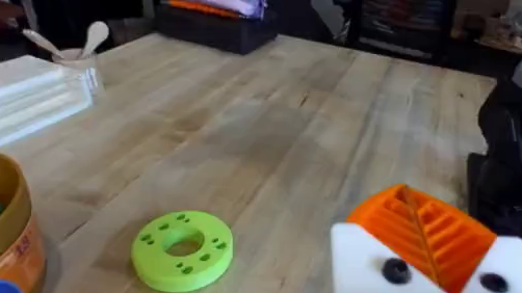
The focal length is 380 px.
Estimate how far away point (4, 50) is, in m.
2.54
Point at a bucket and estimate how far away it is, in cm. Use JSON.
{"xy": [12, 245], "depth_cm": 25.7}
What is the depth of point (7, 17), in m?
1.33
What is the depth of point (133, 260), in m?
0.33
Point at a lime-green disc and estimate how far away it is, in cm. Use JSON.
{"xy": [176, 273], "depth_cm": 31.8}
